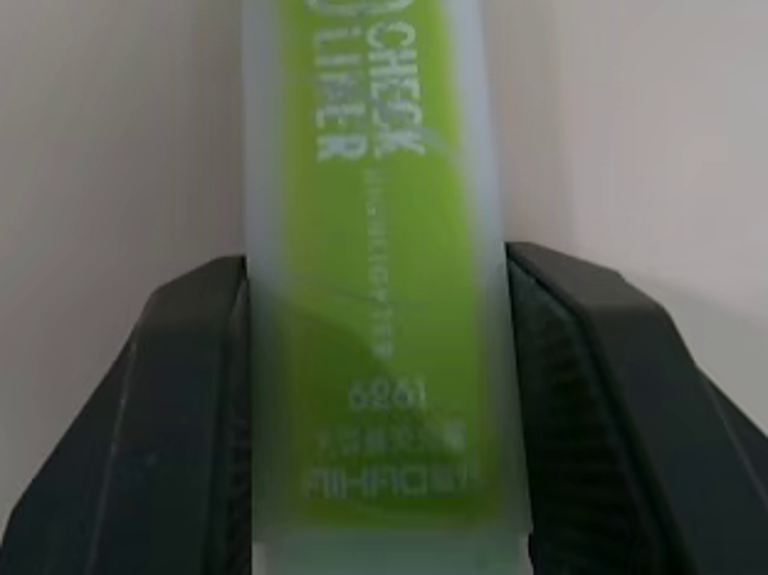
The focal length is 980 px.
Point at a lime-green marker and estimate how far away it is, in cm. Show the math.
Position in the image: (388, 472)
Edges: (247, 117), (484, 105)
Size in the image = √((484 - 247)² + (117 - 105)²) = 237 px
Real size ≈ 2.1 cm
Depth = focal length · real size / size in the image = 980 · 2.1 / 237 = 8.7 cm
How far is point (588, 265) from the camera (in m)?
0.08
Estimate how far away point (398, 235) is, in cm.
8.4
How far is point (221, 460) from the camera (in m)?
0.06
